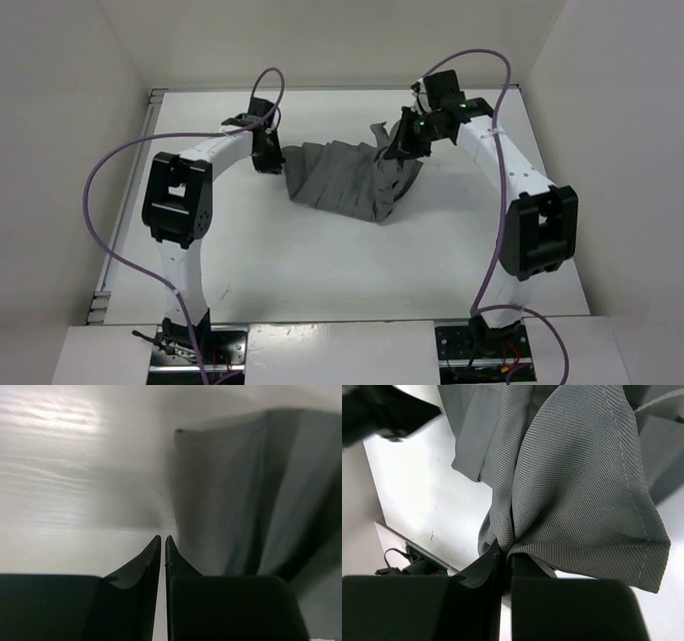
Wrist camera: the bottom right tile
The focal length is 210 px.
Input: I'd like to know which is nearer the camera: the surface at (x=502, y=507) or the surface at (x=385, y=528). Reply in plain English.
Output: That's the surface at (x=502, y=507).
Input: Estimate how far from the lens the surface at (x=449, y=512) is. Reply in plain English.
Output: About 0.479 m.
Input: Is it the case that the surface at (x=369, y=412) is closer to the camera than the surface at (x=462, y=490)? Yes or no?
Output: Yes
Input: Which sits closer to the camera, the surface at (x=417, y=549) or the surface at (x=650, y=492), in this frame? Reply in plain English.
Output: The surface at (x=650, y=492), by the look of it.
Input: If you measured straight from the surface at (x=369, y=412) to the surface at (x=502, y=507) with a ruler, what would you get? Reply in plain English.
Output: That's roughly 0.271 m.
